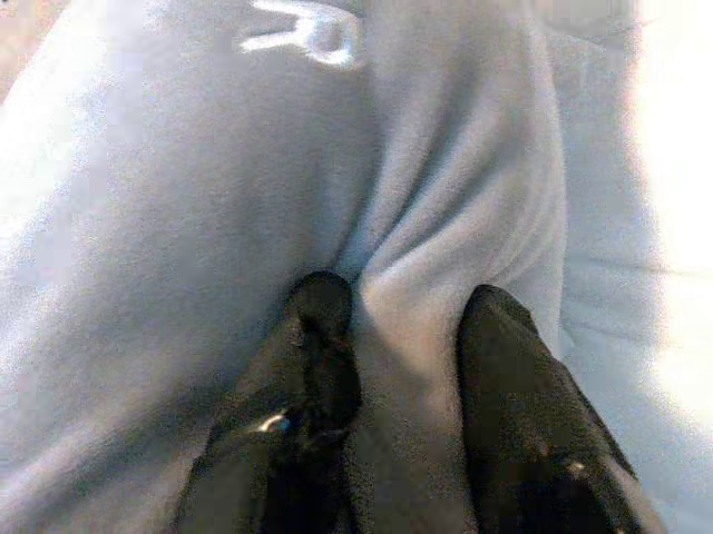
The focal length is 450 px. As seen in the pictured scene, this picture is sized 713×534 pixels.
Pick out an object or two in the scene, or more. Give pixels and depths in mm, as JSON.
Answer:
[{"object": "grey pillow", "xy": [224, 200], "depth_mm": 79}]

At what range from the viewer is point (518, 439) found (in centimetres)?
6.3

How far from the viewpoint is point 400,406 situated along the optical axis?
8.0 centimetres

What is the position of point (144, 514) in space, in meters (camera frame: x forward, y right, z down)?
(0.070, -0.032, 0.039)

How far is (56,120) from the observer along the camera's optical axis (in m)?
0.08

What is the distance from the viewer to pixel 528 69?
0.10 m

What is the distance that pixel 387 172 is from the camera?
0.09m

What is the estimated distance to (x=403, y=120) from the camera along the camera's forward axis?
0.289 feet

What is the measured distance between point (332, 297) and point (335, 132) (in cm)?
3.1

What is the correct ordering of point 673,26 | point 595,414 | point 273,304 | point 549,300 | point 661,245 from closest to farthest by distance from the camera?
point 595,414 < point 273,304 < point 549,300 < point 661,245 < point 673,26

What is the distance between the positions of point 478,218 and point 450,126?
1.9 centimetres

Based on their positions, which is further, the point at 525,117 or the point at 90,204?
the point at 525,117

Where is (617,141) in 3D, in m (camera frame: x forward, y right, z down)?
(0.178, 0.105, -0.049)

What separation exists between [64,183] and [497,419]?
0.264ft

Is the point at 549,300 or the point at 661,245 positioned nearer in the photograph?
the point at 549,300

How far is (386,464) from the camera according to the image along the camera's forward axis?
0.08m

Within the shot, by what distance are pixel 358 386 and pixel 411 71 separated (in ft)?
0.20

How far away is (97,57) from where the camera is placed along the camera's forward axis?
0.273 feet
